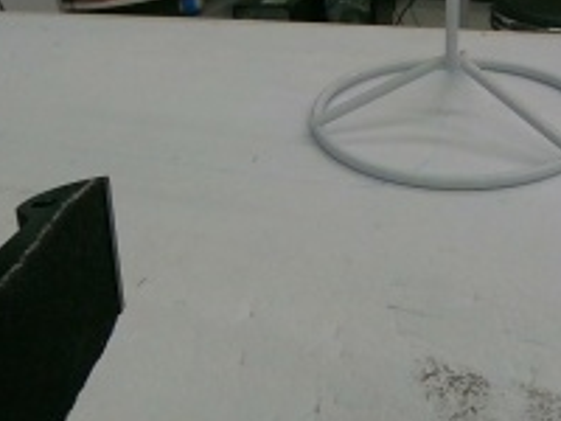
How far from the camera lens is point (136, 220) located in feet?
0.79

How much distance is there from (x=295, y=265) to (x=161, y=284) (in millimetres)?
45

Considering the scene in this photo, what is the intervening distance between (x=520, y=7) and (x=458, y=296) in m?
1.12

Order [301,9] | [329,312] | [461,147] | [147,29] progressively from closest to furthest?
[329,312] → [461,147] → [147,29] → [301,9]

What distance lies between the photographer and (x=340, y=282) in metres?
0.20

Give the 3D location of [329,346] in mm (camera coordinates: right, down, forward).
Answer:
(14, 39, 176)

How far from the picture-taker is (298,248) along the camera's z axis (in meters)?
0.22

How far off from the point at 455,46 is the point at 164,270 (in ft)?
0.62

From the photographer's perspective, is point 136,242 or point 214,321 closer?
point 214,321

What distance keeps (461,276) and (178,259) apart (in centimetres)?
9.7

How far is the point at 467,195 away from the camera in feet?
0.76

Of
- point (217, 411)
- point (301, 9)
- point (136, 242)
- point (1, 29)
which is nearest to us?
point (217, 411)

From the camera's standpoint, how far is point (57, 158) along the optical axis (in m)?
0.29

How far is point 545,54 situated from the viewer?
345 mm

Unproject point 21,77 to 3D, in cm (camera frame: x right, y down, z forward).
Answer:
(-16.9, -8.7, 40.0)

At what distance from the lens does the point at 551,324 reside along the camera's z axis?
0.17 metres

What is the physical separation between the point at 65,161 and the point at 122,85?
9.5cm

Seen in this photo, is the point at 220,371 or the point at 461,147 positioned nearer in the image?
the point at 220,371

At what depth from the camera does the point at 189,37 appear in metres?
0.44

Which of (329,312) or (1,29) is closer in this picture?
(329,312)

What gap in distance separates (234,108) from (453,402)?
209 millimetres

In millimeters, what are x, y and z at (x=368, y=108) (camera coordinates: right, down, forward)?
(45, -52, 307)

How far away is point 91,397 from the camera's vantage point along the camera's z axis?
0.554ft
